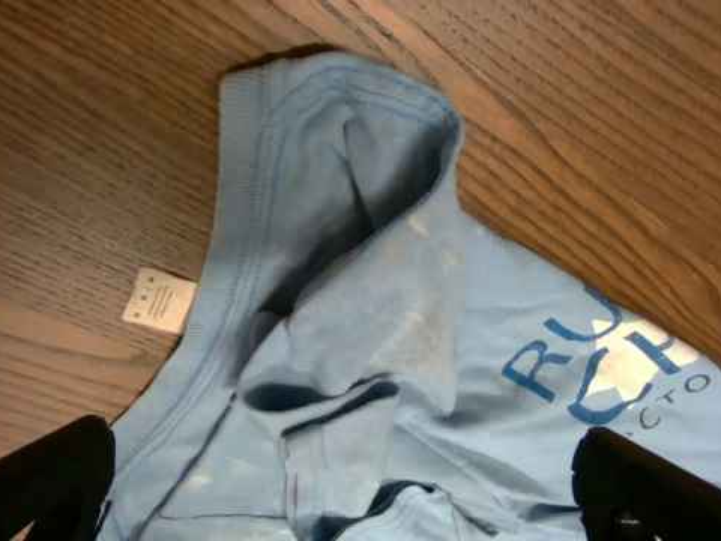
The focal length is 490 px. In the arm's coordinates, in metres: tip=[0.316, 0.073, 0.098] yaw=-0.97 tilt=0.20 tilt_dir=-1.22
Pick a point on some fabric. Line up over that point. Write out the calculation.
Fabric: pixel (394, 374)
Where the gripper would land: (292, 225)
Error right in the picture ≈ 0.039 m
Error up in the picture ≈ -0.065 m
Picture right, in the arm's axes = (cos(yaw), sin(yaw)) = (cos(-0.97), sin(-0.97)) = (0.565, -0.825)
Picture up, in the arm's axes = (-sin(yaw), cos(yaw)) = (0.825, 0.565)
Move = error right × picture right + error up × picture up = 0.039 × (0.565, -0.825) + (-0.065) × (0.825, 0.565) = (-0.032, -0.069) m
New position = tip + move = (0.316, 0.073) + (-0.032, -0.069) = (0.284, 0.004) m
Distance to move = √((-0.032)² + (-0.069)²) = 0.076 m
Already lined up (within 0.02 m)? 0.076 ≥ 0.02, so no
